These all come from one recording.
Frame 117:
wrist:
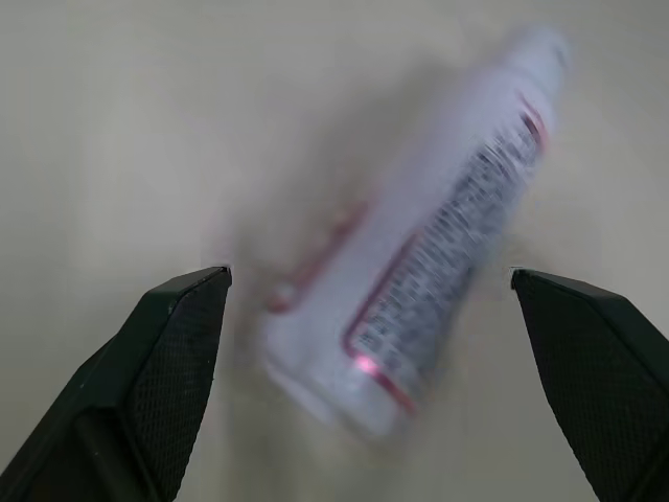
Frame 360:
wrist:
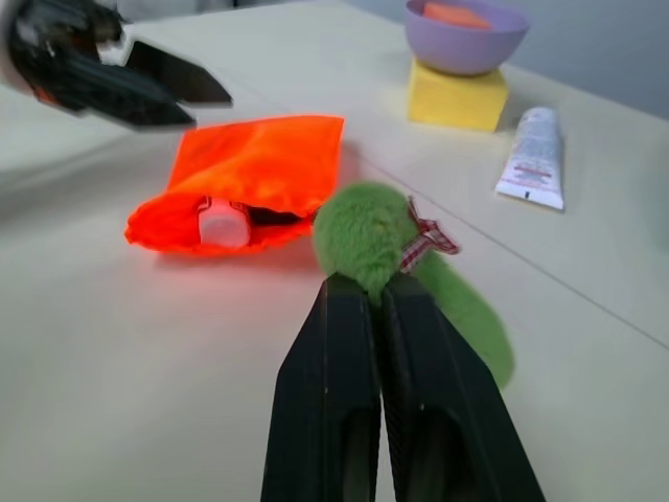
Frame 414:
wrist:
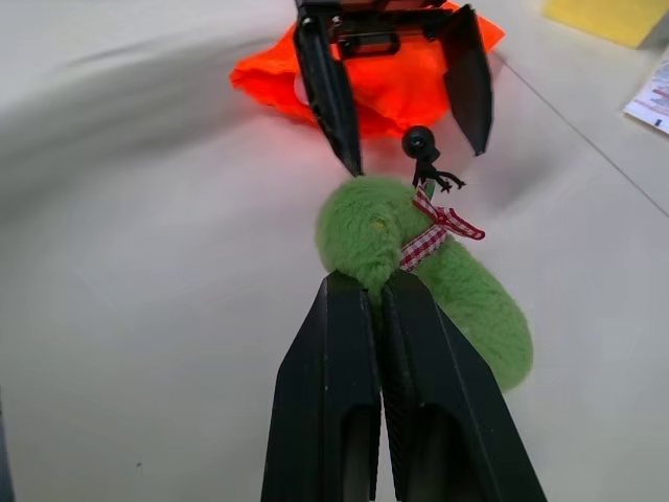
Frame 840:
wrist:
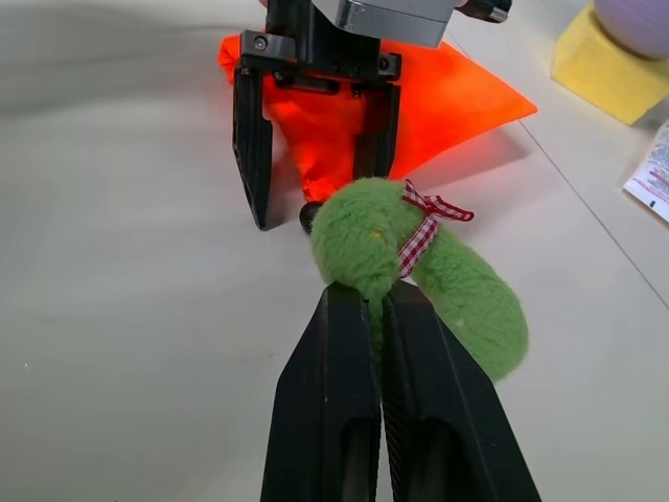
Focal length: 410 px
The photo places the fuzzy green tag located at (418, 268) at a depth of 4 in.
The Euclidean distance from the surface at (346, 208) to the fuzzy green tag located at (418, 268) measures 1 in.
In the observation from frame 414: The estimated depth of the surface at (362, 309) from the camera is 3 in.
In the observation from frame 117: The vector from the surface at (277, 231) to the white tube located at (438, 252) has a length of 2 in.
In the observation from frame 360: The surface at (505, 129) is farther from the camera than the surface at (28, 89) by 9 in.
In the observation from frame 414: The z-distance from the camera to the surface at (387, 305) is 3 in.
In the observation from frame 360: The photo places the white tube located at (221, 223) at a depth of 10 in.
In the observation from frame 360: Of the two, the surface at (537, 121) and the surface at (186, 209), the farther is the surface at (537, 121).
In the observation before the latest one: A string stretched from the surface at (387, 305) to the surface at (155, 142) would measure 8 in.
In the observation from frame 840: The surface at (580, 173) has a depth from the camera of 14 in.
